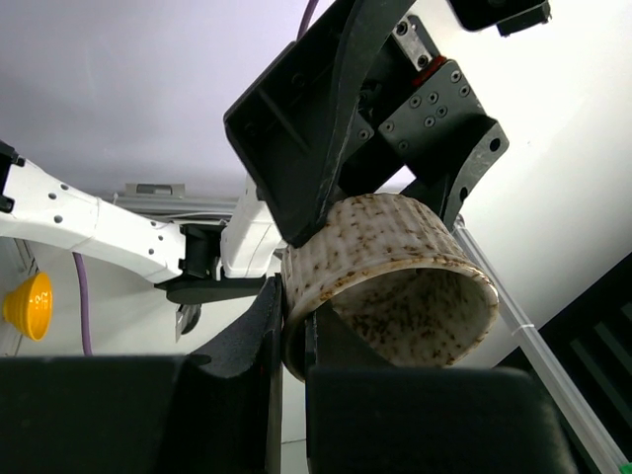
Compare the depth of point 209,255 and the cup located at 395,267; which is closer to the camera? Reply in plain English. Point 209,255 and the cup located at 395,267 differ in depth, and the closer of them is the cup located at 395,267.
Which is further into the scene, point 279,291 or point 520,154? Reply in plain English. Comparing point 520,154 and point 279,291, the more distant object is point 520,154.
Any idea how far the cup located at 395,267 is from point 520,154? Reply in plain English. The distance separating the cup located at 395,267 and point 520,154 is roughly 102.2 cm.
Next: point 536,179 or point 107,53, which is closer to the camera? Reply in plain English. Looking at point 536,179 and point 107,53, what sits nearer the lens is point 107,53.
